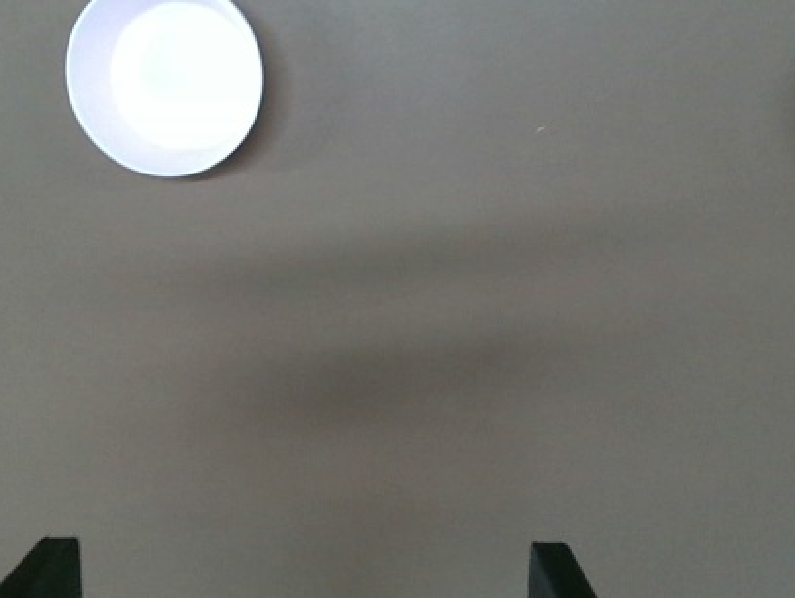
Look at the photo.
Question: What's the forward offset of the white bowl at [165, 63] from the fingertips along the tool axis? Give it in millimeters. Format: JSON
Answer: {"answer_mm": 341}

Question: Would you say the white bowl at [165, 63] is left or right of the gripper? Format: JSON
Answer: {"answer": "left"}

